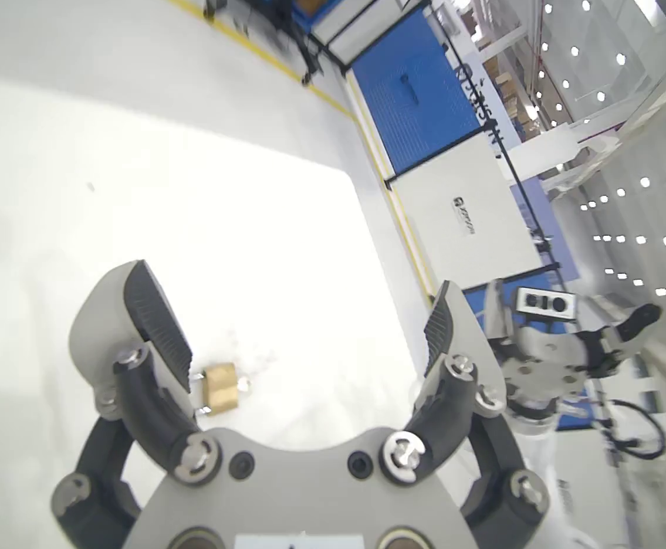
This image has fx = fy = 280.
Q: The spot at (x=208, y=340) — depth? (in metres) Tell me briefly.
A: I'd estimate 0.282 m.
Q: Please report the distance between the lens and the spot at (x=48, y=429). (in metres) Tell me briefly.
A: Roughly 0.165 m from the viewpoint.
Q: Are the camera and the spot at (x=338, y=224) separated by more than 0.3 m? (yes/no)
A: Yes.
